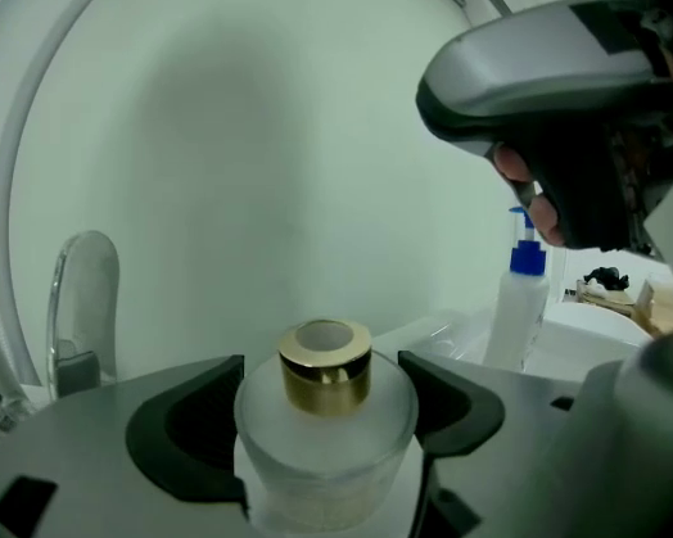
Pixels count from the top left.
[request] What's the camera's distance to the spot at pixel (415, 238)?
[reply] 36.1cm
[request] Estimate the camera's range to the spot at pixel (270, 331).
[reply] 24.8cm
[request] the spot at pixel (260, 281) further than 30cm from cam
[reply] no
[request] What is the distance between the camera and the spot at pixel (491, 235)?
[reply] 57.3cm
